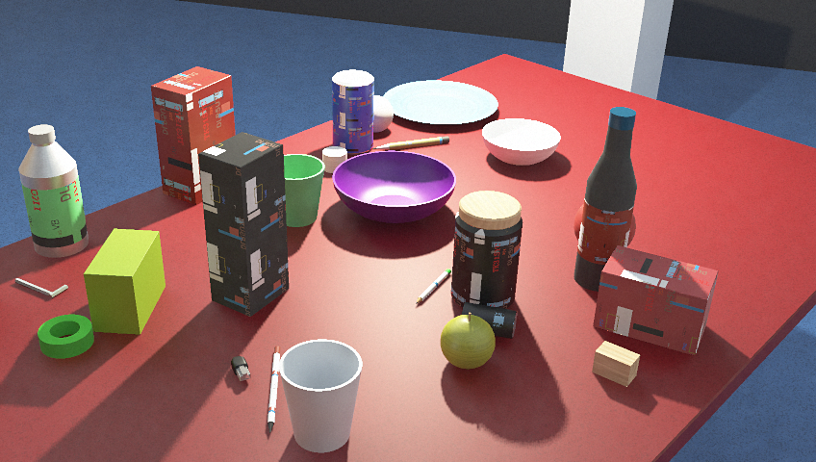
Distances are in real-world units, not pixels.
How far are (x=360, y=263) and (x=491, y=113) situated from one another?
519mm

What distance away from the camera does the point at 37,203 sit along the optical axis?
116.7cm

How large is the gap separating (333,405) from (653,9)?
1.900 m

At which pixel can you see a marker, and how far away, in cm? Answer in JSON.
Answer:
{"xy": [414, 143], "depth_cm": 152.3}

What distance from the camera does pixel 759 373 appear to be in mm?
2090

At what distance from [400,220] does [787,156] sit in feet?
2.301

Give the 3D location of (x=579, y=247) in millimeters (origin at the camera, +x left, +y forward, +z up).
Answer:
(-215, 1170, -21)

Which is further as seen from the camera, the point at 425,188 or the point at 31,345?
the point at 425,188

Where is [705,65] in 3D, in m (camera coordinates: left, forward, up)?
(-1.230, 3.855, 0.682)

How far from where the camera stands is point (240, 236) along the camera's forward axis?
105.3 centimetres

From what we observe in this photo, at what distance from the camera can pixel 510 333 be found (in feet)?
3.496

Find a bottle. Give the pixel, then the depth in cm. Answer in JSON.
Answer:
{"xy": [52, 196], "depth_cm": 116.4}

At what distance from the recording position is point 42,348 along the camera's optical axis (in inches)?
40.53

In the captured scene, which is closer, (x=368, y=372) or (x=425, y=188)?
(x=368, y=372)

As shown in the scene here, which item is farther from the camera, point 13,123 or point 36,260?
point 13,123

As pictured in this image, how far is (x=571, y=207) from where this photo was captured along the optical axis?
136.7 cm

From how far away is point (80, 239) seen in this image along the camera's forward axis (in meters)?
1.215

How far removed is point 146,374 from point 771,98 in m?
3.116

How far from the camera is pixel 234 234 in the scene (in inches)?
41.62
